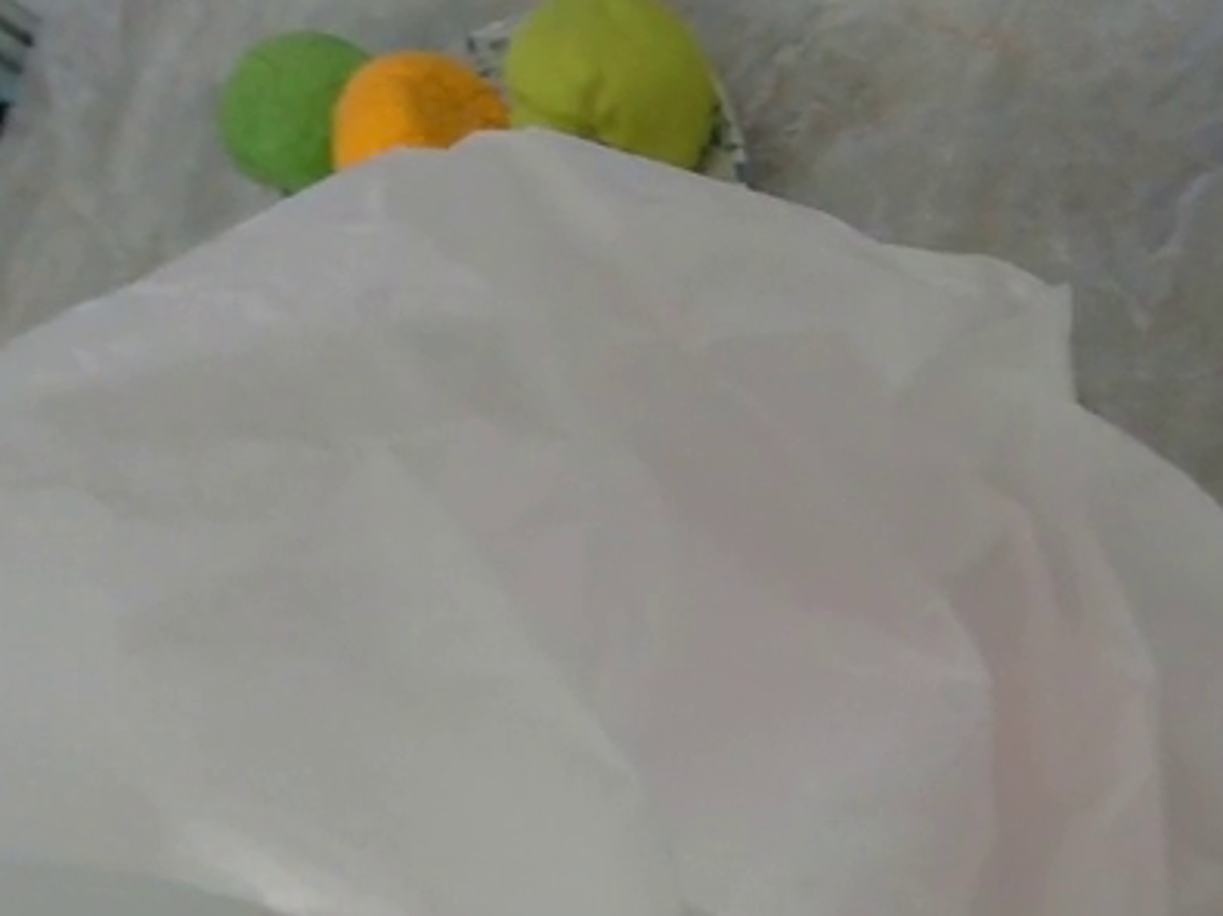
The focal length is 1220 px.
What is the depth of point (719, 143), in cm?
38.7
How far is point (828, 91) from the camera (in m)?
0.390
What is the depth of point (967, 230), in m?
0.348
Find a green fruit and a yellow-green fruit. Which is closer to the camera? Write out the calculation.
Green fruit: pixel (283, 91), depth ≈ 43.1 cm
Yellow-green fruit: pixel (605, 63), depth ≈ 35.2 cm
Compare the depths: 35.2 < 43.1
Closer to the camera: yellow-green fruit
